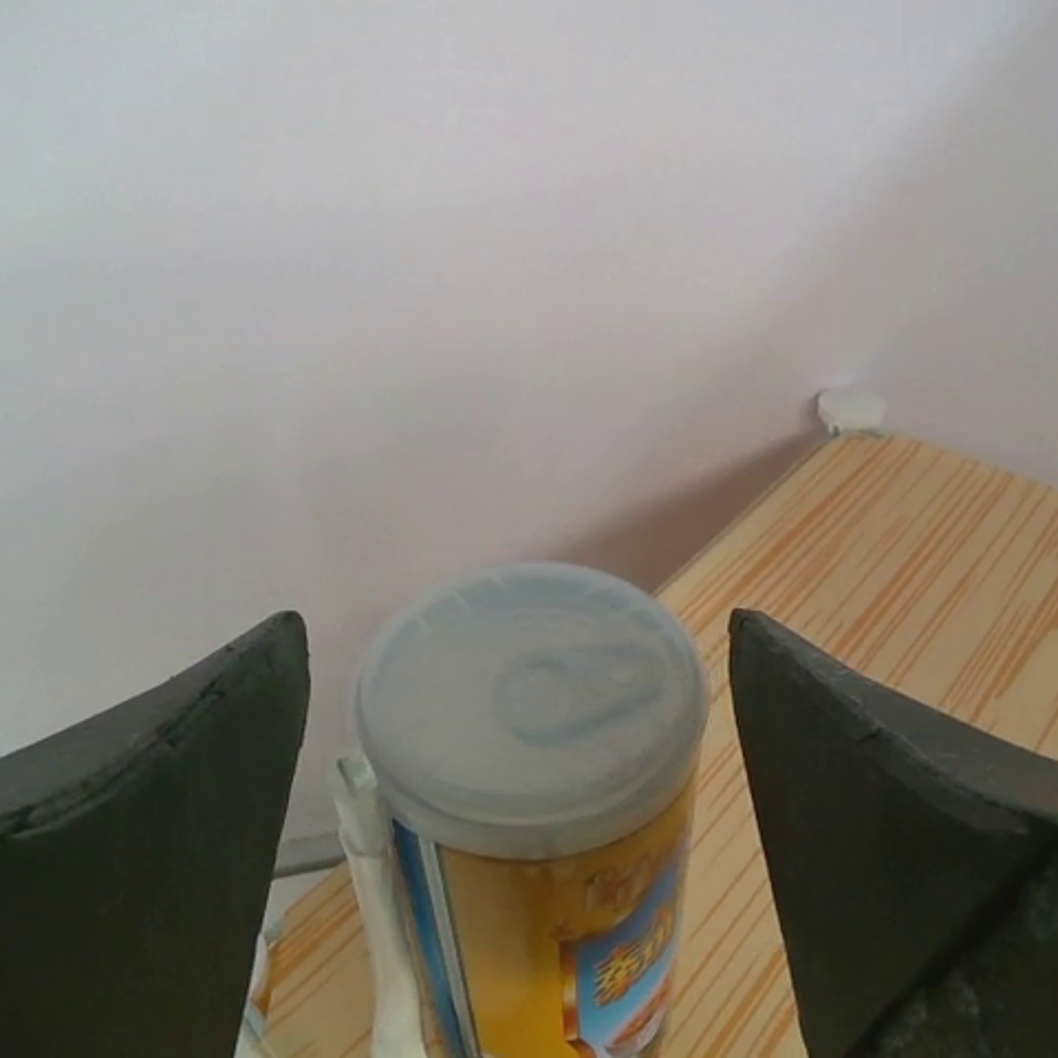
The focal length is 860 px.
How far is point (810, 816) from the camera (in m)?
0.107
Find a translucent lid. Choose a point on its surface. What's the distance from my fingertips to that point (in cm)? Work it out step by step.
Where the fingertips would meet: at (516, 637), depth ≈ 14.9 cm
Translucent lid: at (534, 699), depth ≈ 15.3 cm
Ahead = object depth - fingertip depth = 15.3 - 14.9 = 0.4 cm
Right of the fingertips ≈ 0.3 cm
Down from the fingertips ≈ 1.2 cm
Distance = sqrt(ahead^2 + right^2 + down^2) = sqrt(0.4^2 + 0.3^2 + 1.2^2) = 1.3 cm
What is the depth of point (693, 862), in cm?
27.9
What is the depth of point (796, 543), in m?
0.396
